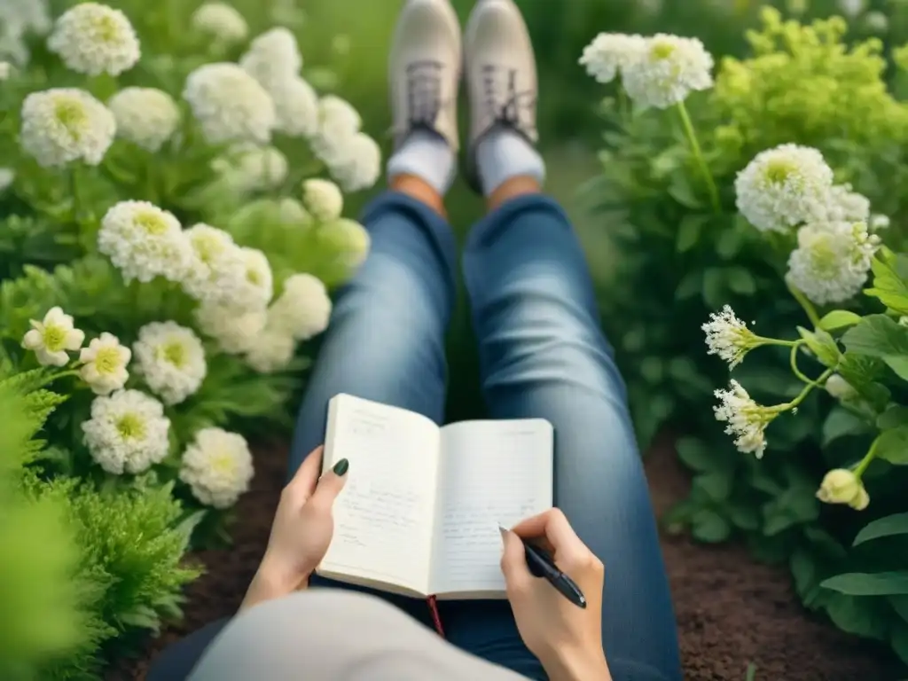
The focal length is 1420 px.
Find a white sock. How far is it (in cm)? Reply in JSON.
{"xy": [425, 160], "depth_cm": 213.6}
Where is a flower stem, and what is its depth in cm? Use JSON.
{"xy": [699, 156], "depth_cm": 178.6}
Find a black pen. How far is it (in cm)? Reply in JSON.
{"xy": [551, 571], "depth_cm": 144.6}
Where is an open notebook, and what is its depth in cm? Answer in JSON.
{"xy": [429, 497], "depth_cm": 162.3}
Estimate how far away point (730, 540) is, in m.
1.83
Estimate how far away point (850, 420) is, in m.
1.63
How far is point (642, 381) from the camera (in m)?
1.93
